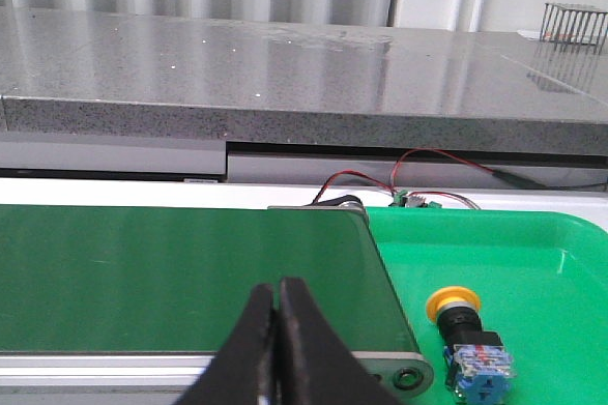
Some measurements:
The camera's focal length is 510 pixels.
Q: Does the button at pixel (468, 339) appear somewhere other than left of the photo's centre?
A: yes
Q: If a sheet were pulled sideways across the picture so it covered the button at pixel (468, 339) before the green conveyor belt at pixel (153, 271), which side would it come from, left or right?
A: right
